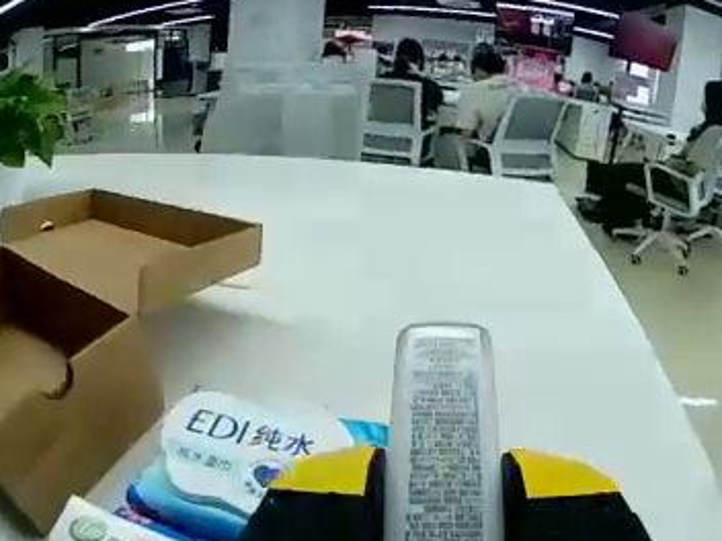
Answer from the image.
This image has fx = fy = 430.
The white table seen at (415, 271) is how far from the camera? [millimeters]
Roughly 530 millimeters from the viewpoint.

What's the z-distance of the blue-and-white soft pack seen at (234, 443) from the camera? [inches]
8.3 inches or so.

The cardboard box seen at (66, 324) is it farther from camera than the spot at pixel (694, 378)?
No

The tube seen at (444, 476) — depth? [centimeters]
The tube seen at (444, 476) sits about 9.5 centimeters away.

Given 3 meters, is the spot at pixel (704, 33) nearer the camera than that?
No

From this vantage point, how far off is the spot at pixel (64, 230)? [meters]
Close to 0.438 meters.

